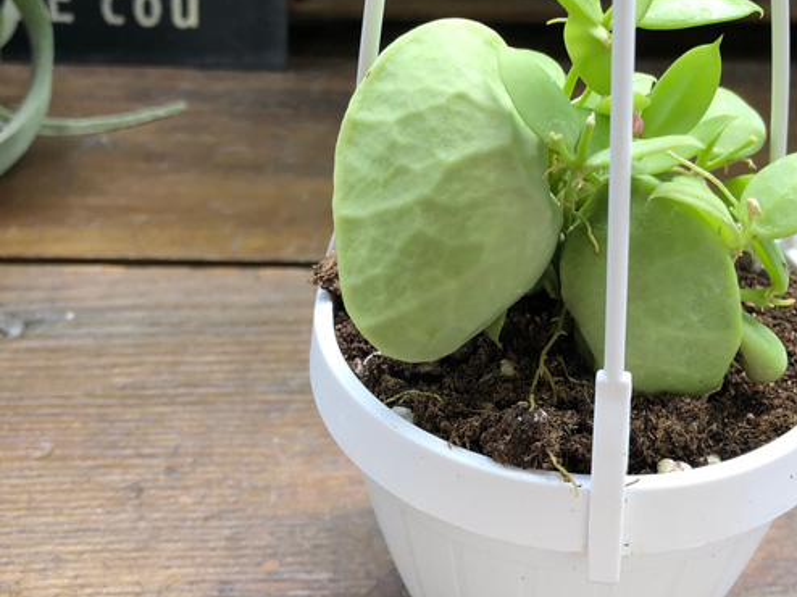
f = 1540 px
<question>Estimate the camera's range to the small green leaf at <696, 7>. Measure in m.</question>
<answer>0.329 metres</answer>
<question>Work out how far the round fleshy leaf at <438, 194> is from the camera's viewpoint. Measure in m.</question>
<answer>0.319 metres</answer>
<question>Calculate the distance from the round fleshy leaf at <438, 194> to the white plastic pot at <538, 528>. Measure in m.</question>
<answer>0.073 metres</answer>
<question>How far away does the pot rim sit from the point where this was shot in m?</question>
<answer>0.318 metres</answer>
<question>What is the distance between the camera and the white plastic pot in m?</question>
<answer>0.322 metres</answer>
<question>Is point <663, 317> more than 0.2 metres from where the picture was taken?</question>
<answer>yes</answer>
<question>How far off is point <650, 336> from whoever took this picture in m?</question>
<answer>0.333 metres</answer>
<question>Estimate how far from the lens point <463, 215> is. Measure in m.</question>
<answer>0.320 metres</answer>
